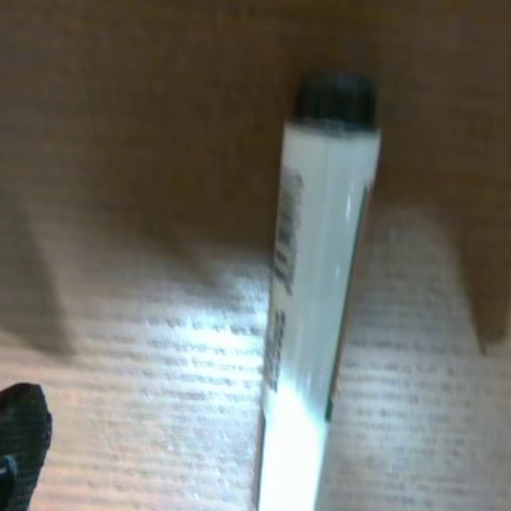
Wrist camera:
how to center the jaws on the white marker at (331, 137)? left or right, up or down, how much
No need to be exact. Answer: right by 1 centimetre; up by 5 centimetres
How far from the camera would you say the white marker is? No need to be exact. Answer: 8 centimetres
